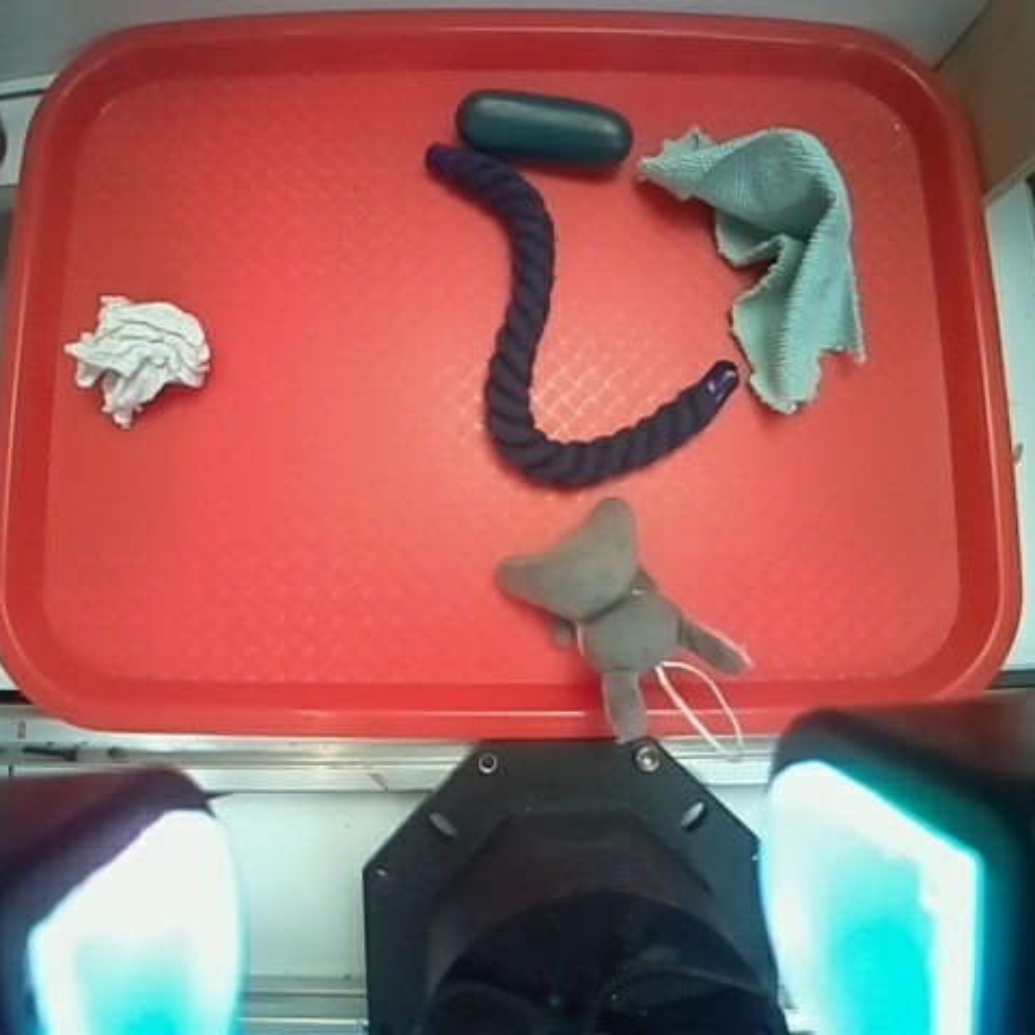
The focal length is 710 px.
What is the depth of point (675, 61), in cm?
28.5
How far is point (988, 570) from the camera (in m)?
0.27
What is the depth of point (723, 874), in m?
0.24
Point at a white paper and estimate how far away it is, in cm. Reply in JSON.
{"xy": [139, 359], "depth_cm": 25.7}
